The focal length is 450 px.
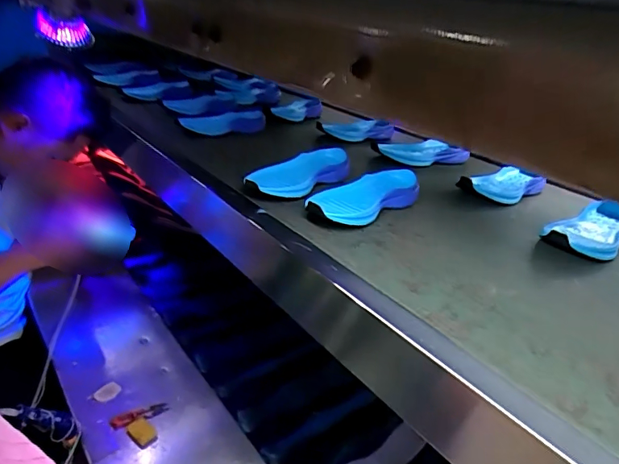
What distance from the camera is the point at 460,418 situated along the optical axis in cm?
80.4

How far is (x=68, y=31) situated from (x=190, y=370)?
0.686 meters

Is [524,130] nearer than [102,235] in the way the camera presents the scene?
Yes

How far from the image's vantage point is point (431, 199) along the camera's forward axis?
87.1cm

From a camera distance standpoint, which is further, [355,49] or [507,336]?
[507,336]

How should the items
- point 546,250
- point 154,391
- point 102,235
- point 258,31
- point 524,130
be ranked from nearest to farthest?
point 524,130, point 258,31, point 546,250, point 154,391, point 102,235

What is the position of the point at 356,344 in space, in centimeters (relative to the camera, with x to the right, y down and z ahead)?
(9.0, 21.6, 86.3)

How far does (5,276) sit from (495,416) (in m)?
1.140

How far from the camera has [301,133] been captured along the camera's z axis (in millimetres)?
1167

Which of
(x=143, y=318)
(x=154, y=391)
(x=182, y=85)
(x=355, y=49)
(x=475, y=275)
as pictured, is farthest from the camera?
(x=182, y=85)

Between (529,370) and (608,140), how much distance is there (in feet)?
1.027

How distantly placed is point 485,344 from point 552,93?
323 mm

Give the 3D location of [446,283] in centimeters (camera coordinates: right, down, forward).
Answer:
(17.8, 6.7, 58.4)

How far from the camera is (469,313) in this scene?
522 millimetres

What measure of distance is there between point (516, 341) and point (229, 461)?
0.538 metres

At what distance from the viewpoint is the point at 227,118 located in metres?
1.143

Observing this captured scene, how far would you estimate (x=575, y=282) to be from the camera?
2.085 ft

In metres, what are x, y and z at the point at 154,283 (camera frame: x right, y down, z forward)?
(-0.441, 0.145, 1.278)

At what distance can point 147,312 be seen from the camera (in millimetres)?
1108

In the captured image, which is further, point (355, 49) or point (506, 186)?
point (506, 186)

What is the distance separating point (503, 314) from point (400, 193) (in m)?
0.305

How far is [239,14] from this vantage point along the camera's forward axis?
1.375ft

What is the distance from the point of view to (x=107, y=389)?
88.5cm
